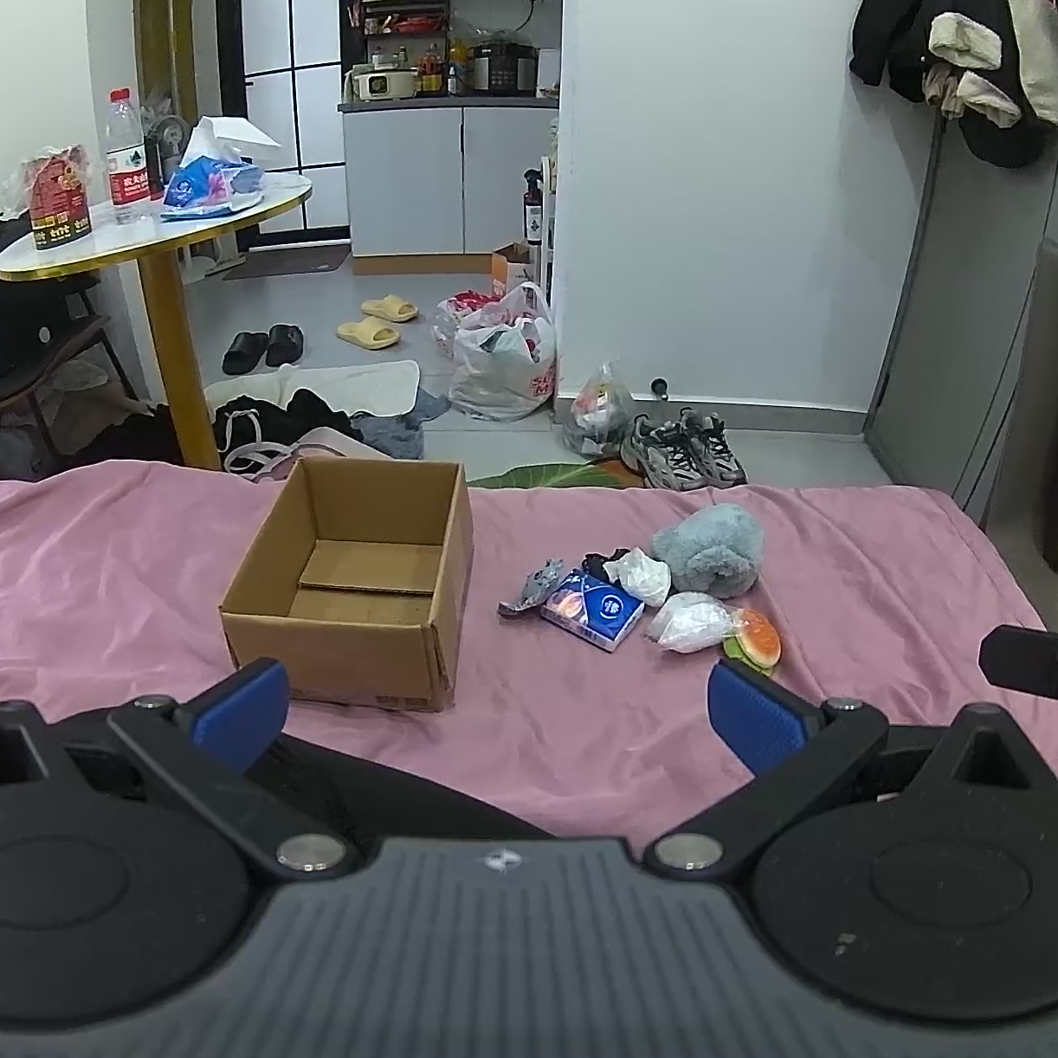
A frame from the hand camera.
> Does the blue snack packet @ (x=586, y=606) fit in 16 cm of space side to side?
yes
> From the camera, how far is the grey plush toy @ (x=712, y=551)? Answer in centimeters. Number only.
50.8
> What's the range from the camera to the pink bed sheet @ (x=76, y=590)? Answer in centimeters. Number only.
53.6
